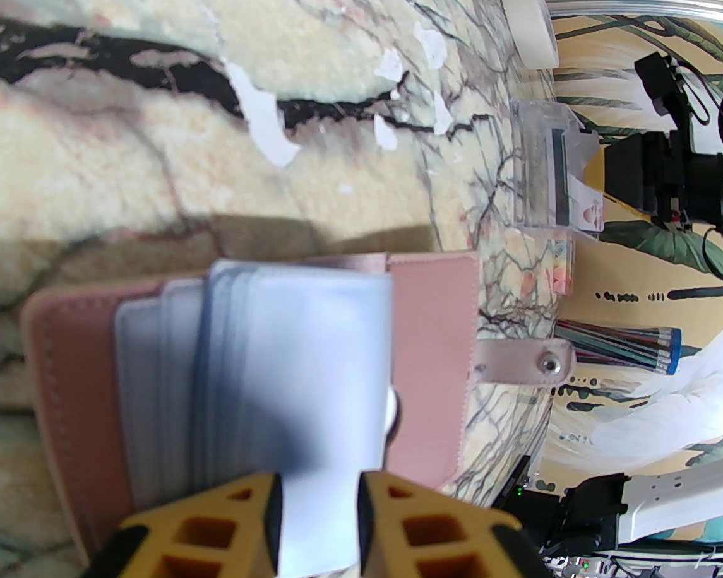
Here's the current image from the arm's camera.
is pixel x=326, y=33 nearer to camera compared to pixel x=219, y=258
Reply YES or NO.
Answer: NO.
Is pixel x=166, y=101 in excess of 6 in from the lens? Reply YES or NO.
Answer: NO.
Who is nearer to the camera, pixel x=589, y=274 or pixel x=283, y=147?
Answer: Pixel x=283, y=147.
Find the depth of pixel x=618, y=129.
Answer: 22.6 in.
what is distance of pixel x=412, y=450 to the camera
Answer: 5.6 in.
